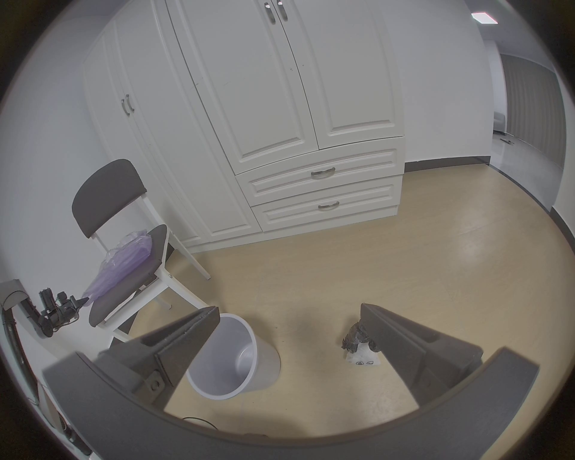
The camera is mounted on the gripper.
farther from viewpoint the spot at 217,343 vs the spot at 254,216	The spot at 254,216
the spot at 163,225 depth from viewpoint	56.4 cm
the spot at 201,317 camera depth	7.0 cm
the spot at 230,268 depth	87.6 cm
